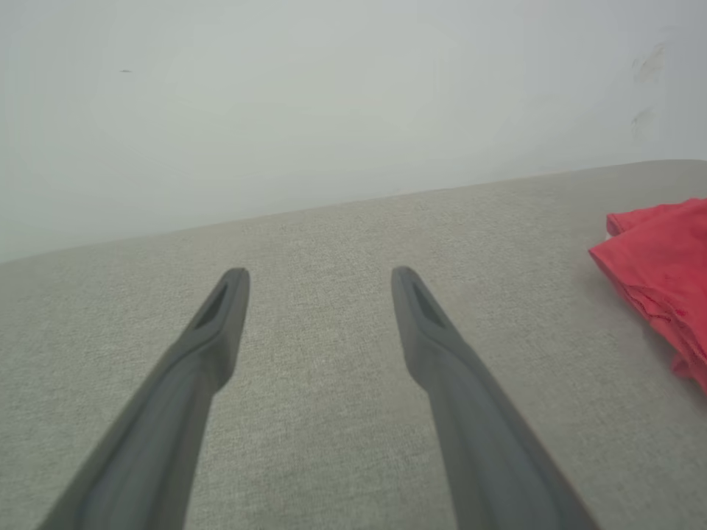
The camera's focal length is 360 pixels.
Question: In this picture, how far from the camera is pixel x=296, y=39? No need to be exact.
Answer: ~47 centimeters

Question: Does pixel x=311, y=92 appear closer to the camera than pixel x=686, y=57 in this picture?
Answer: Yes

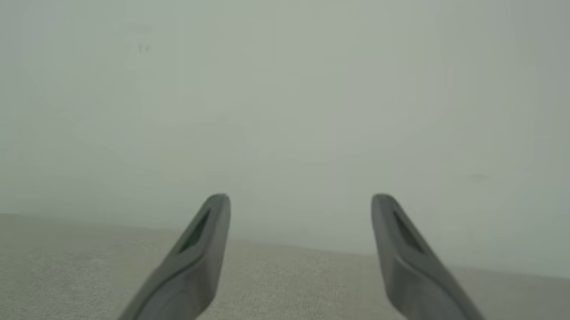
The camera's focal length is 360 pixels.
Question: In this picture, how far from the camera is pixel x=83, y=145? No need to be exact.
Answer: ~71 centimeters

